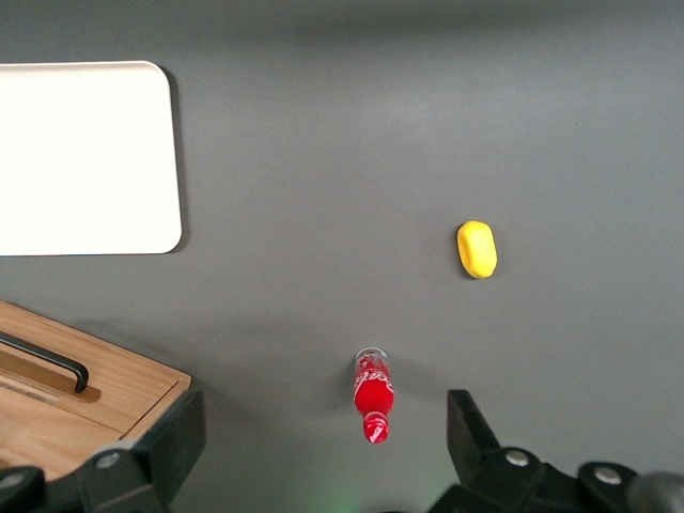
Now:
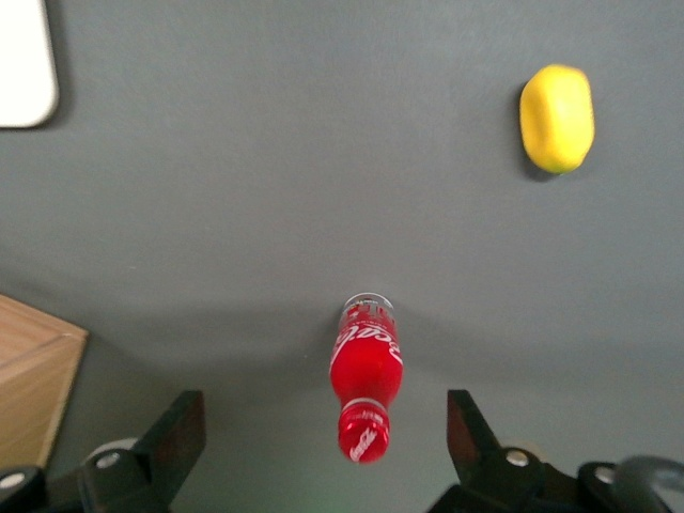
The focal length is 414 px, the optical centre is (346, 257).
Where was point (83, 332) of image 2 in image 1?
[189, 377]
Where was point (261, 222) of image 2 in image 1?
[304, 307]
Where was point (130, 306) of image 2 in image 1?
[220, 359]
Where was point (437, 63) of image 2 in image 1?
[408, 214]
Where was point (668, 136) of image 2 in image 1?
[544, 253]
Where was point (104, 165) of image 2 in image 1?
[207, 274]
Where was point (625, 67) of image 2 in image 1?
[516, 216]
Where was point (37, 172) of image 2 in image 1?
[165, 279]
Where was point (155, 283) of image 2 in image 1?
[237, 345]
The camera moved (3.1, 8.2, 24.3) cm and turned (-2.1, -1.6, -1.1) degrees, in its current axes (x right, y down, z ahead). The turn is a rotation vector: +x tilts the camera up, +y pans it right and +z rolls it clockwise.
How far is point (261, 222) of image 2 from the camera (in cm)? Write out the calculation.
In image 1: (304, 307)
Lens distortion: small
With the camera's turn undone = (304, 307) rotated by (2.1, 1.6, 1.1) degrees = (315, 291)
Disparity in y = 291 - 222 = 69 px
Pixels from centre = 291 - 257 = 34 px
Depth = (focal length * move down - pixels from centre * move ahead) / disparity = (414 * 8.2 - 34 * 24.3) / 69 = (3394.8 - 826.2) / 69 = 2568.6 / 69 = 37.2 cm
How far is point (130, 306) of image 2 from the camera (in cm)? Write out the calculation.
In image 1: (220, 359)
Lens distortion: small
With the camera's turn undone = (220, 359) rotated by (2.1, 1.6, 1.1) degrees = (232, 340)
Disparity in x = 232 - 130 = 102 px
Pixels from centre = 232 - 346 = -114 px
Depth = (focal length * move right - pixels from centre * move ahead) / disparity = (414 * 3.1 - (-114) * 24.3) / 102 = (1283.4 - (-2770.2)) / 102 = 4053.6 / 102 = 39.7 cm
